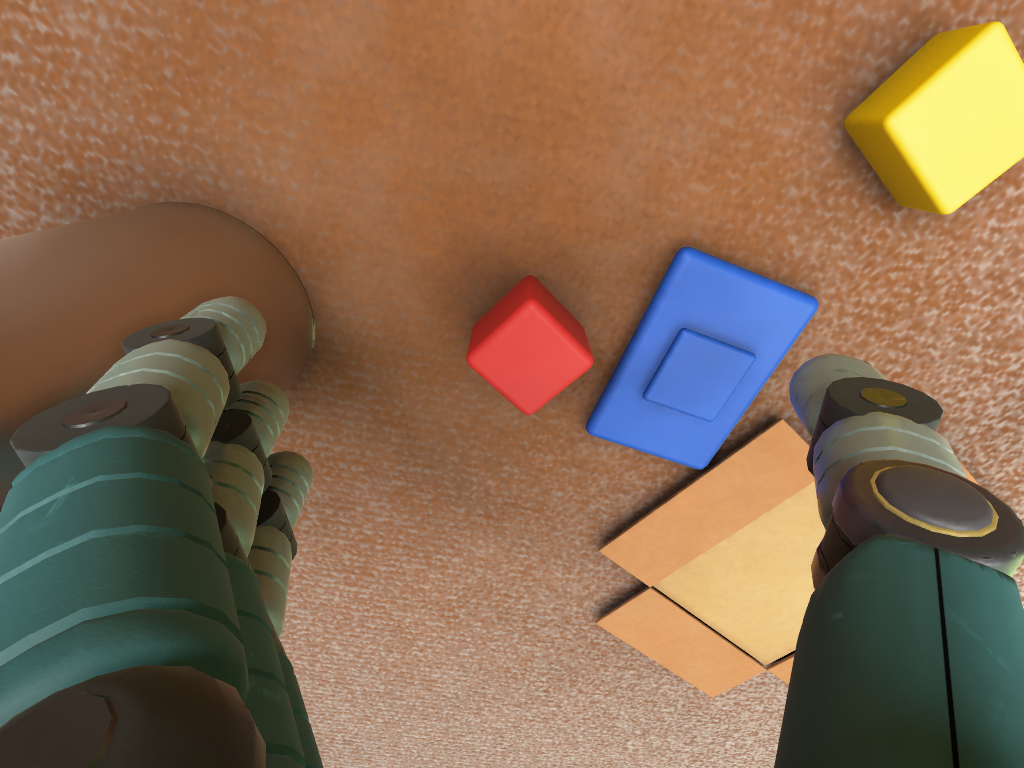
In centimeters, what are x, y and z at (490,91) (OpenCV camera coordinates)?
(-1.0, -14.1, 23.3)

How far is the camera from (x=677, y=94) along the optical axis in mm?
233

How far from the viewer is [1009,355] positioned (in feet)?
0.97

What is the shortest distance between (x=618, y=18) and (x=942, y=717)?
0.858ft

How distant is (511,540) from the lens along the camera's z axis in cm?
37.5

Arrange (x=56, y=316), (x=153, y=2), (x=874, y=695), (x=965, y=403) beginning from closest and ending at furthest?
(x=874, y=695) → (x=56, y=316) → (x=153, y=2) → (x=965, y=403)

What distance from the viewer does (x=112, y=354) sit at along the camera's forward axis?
0.16m

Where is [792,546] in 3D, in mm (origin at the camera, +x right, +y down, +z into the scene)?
(212, 123, 365)

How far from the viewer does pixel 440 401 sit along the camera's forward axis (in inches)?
12.45

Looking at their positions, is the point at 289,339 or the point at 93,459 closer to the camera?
the point at 93,459

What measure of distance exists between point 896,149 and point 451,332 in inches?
9.21

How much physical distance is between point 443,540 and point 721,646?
260 millimetres

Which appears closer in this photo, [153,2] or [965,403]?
[153,2]

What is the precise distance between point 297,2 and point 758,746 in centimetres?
72.8

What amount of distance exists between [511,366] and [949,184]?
216 millimetres

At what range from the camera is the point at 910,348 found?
294 millimetres

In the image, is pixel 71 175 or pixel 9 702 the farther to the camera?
pixel 71 175

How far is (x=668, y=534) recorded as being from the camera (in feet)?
1.17

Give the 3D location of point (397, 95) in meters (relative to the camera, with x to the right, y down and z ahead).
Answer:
(-0.056, -0.140, 0.234)

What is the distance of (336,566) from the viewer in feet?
1.28

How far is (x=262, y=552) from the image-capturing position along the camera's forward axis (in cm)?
16.8

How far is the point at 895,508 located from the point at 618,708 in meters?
0.48

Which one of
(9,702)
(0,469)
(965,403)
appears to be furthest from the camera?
(965,403)
